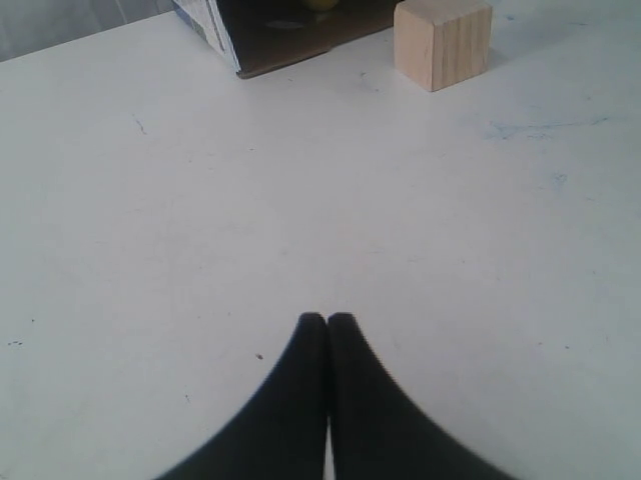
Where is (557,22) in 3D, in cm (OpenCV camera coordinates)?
(25.2, -20.7, 52.8)

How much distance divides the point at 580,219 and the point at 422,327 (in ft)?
0.43

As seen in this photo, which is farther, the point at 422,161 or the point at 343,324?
the point at 422,161

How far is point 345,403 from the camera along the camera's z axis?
78mm

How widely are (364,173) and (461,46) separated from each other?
0.16 m

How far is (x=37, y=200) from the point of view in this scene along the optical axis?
0.39 meters

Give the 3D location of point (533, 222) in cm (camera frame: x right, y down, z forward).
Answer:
(13.6, 0.3, 31.4)

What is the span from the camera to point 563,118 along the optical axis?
0.40 m

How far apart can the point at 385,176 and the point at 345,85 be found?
148 millimetres

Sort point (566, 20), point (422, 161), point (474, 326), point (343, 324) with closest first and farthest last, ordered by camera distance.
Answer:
point (343, 324), point (474, 326), point (422, 161), point (566, 20)

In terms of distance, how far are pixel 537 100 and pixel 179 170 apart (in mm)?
304

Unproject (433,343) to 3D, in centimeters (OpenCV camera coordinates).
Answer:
(5.9, 6.5, 25.7)

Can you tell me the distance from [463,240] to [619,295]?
0.285 feet

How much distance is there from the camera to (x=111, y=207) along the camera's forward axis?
1.224ft

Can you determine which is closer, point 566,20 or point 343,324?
point 343,324

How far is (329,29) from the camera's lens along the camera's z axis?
559mm

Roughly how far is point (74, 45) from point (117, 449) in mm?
547

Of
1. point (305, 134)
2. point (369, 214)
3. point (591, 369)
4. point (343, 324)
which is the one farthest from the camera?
point (305, 134)

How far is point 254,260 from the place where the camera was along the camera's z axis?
1.038 feet

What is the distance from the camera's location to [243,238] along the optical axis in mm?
332

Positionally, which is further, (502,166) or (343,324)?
(502,166)

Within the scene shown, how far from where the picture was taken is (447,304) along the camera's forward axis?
0.900 feet

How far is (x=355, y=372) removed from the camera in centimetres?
8.7
